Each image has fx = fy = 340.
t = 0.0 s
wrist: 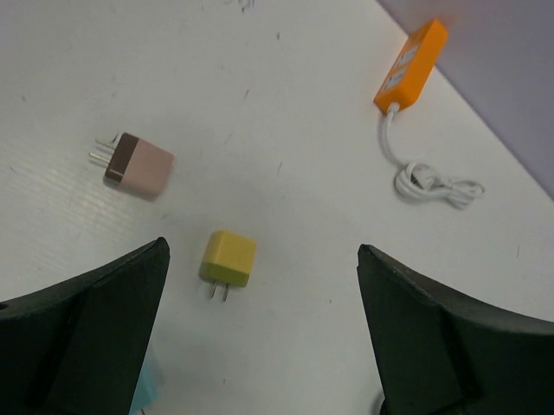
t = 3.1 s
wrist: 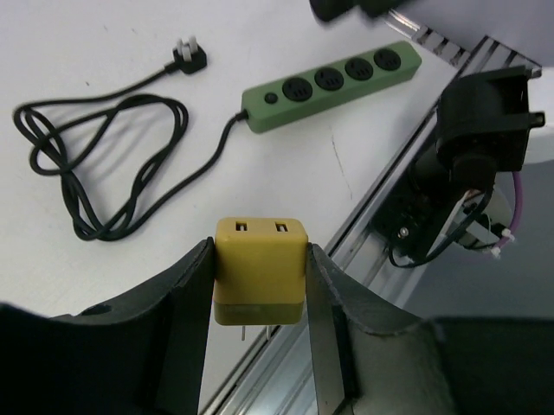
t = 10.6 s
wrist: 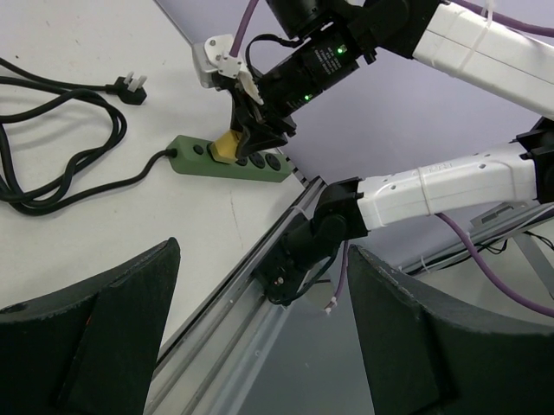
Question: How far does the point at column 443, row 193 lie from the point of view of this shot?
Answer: 0.385 m

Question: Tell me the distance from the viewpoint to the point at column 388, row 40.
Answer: 0.330 m

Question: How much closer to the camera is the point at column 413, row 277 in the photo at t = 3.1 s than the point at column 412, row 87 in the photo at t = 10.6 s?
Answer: 0.277 m

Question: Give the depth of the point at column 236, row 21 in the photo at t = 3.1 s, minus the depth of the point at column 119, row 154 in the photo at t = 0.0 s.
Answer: 0.206 m

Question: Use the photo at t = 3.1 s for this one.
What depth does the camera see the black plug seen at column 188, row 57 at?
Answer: 0.417 m

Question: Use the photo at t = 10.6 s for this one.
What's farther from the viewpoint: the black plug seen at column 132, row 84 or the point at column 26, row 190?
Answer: the black plug seen at column 132, row 84

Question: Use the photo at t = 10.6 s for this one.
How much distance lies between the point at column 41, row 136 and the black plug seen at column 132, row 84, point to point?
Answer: 0.151 m

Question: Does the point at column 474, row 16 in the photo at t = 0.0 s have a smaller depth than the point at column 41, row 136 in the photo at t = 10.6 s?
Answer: no

